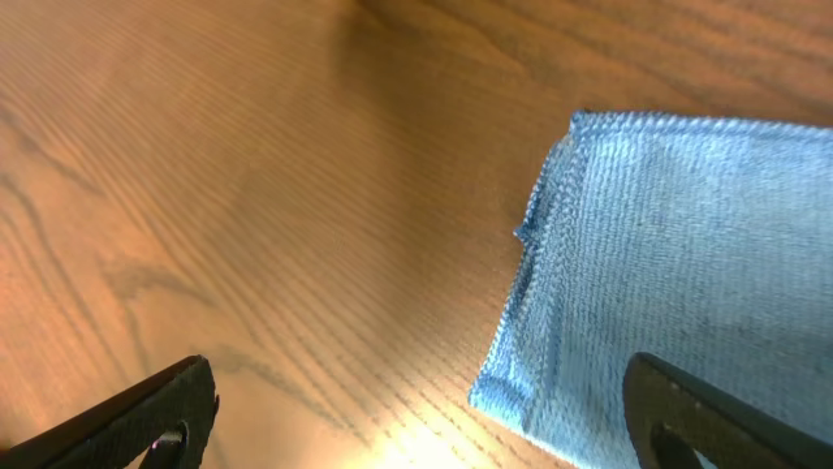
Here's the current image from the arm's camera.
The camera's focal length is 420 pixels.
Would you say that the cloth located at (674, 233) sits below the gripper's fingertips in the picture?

no

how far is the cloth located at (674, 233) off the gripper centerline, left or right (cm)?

right by 9.0 centimeters

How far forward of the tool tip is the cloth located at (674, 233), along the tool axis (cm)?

about 6.0 centimeters

